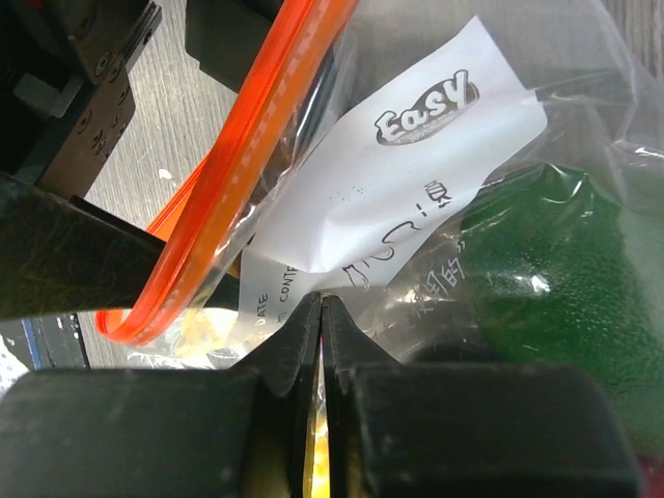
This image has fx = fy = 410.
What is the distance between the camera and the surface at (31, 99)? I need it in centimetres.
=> 8.8 centimetres
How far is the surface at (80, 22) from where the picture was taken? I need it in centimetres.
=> 7.3 centimetres
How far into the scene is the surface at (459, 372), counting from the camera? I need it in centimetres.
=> 3.5 centimetres
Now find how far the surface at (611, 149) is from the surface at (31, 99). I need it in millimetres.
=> 169 millimetres
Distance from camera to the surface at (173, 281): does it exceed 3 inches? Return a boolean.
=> true
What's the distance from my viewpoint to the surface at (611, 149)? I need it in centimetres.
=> 13.8 centimetres
